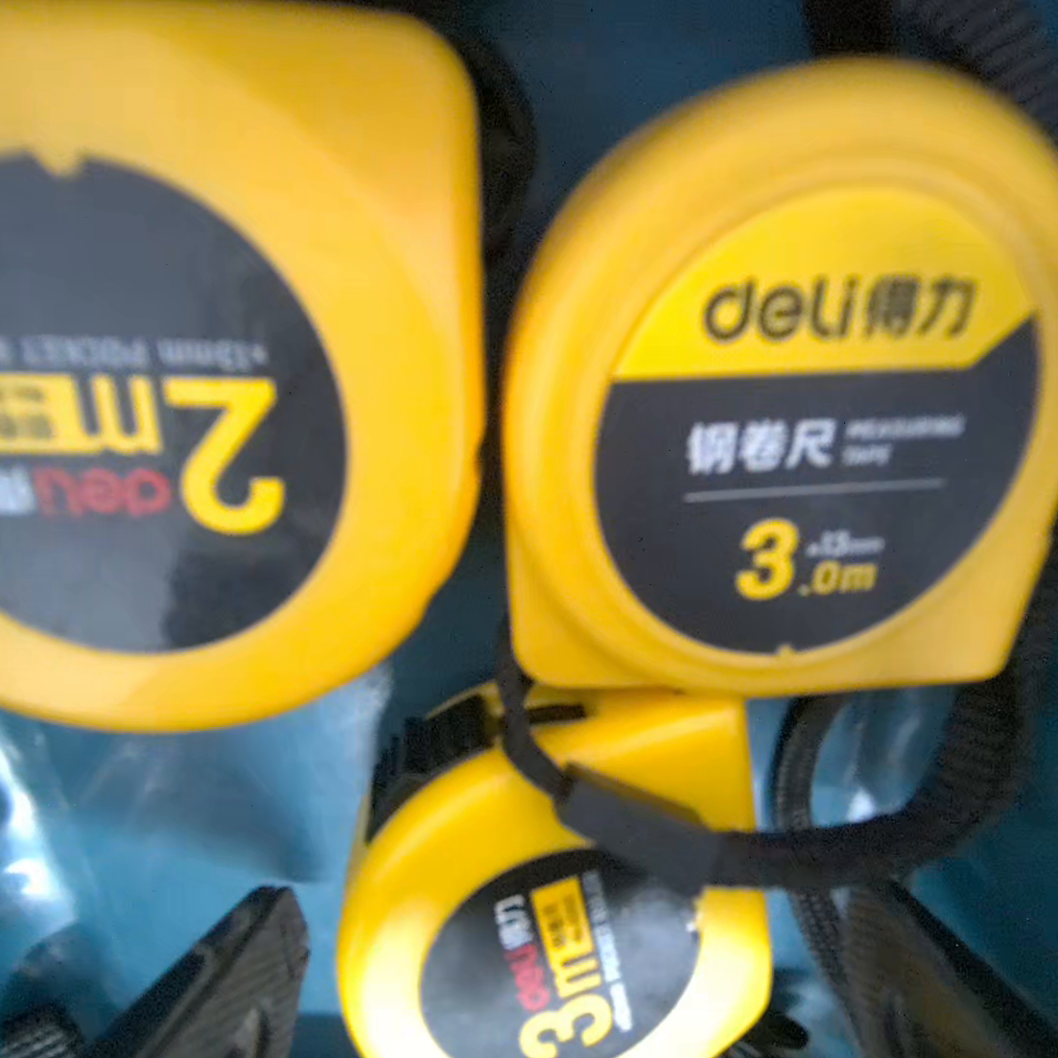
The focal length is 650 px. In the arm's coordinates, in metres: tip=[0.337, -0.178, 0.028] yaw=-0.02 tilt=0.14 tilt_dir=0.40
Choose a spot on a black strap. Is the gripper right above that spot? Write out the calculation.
Black strap: at (658, 843)
Spot straight below the gripper: (549, 907)
Gap right in the image ≈ 0.009 m
Gap up in the image ≈ 0.032 m
Image right, in the arm's axes = (cos(yaw), sin(yaw)) = (cos(-0.02), sin(-0.02)) = (1.000, -0.020)
Image up, in the arm's axes = (-sin(yaw), cos(yaw)) = (0.020, 1.000)
Move = gap right × image right + gap up × image up = 0.009 × (1.000, -0.020) + 0.032 × (0.020, 1.000) = (0.010, 0.032) m
New position = tip + move = (0.337, -0.178) + (0.010, 0.032) = (0.347, -0.146) m
Length of the move = √(0.010² + 0.032²) = 0.034 m
Lined up (within 0.02 m)? 0.034 ≥ 0.02, so no
